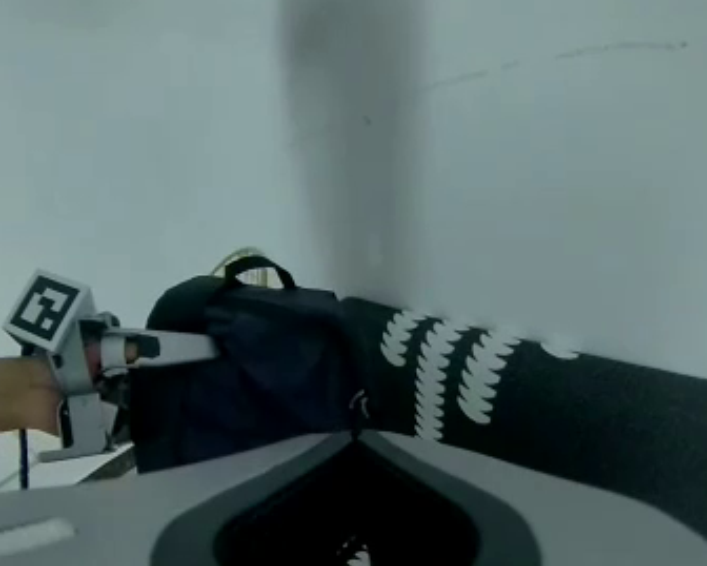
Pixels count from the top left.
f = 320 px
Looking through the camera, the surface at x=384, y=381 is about 0.528 m away.
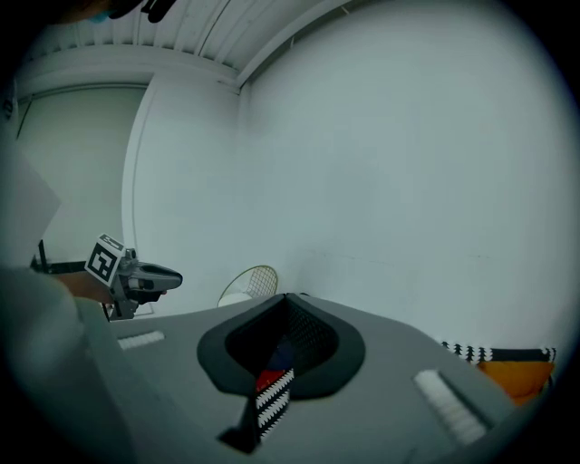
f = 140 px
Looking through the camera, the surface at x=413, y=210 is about 0.473 m away.
